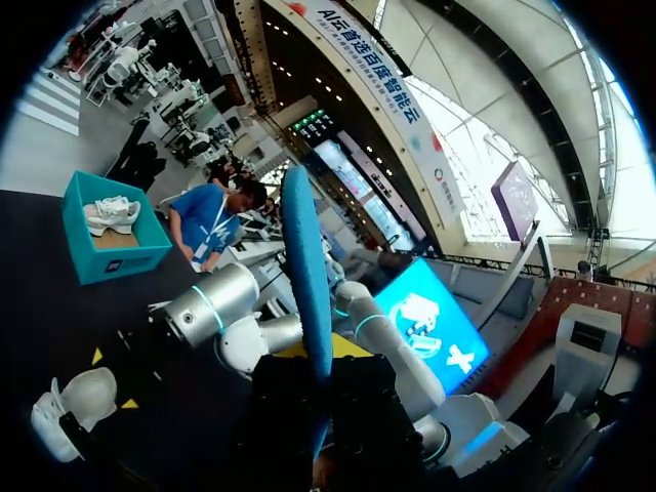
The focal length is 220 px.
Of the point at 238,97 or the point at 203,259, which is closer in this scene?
the point at 203,259

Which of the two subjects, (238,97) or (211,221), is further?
(238,97)

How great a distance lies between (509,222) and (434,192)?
4788 millimetres

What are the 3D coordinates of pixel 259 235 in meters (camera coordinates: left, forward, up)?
(1.178, 3.753, 0.287)

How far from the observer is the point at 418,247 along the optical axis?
6.088 metres

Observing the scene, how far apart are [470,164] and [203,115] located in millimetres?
7922

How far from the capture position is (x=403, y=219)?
6.128 metres

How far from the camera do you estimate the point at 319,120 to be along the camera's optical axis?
244.00 inches

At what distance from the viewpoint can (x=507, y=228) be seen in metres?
1.469

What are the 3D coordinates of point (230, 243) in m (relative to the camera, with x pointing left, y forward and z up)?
(0.733, 1.552, 0.060)

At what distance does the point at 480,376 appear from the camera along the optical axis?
1.567m

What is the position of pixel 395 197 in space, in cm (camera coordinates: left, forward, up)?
(-208.4, 615.0, 162.1)

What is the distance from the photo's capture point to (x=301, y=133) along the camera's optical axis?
20.582 ft

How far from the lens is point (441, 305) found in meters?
1.358

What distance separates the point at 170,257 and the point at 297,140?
672.7 cm

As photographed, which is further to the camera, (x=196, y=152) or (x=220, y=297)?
(x=196, y=152)

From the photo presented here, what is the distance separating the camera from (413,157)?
5.589m

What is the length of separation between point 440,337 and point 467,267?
257.4cm

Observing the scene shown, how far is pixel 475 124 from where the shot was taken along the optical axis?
170.50 inches

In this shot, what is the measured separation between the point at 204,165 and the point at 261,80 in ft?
12.990

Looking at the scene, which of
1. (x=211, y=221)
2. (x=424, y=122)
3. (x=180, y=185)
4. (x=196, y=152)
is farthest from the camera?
(x=424, y=122)

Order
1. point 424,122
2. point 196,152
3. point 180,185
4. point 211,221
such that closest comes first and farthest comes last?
1. point 211,221
2. point 180,185
3. point 196,152
4. point 424,122

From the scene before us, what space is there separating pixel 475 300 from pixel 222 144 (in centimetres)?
790.8
